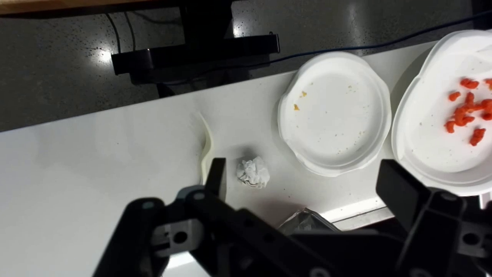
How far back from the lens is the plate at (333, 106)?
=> 354 mm
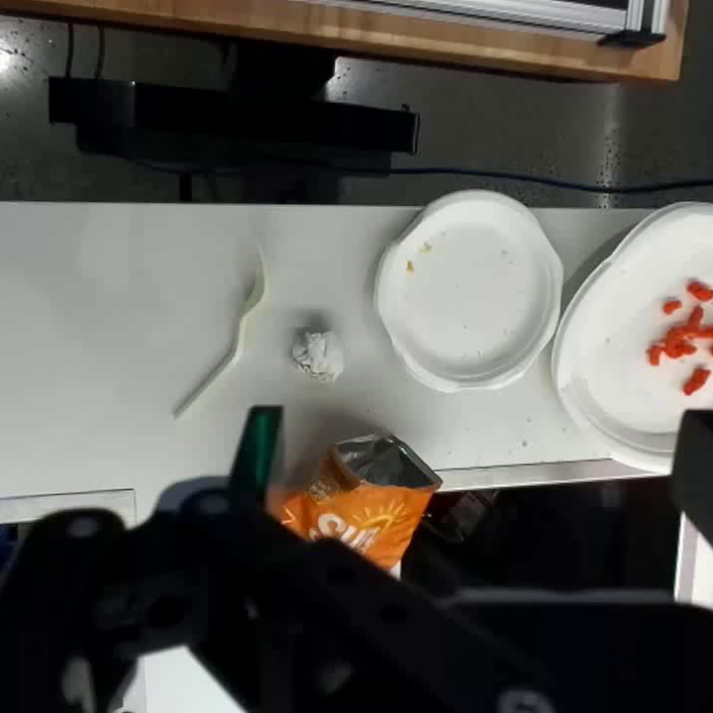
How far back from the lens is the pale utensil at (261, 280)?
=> 515 mm
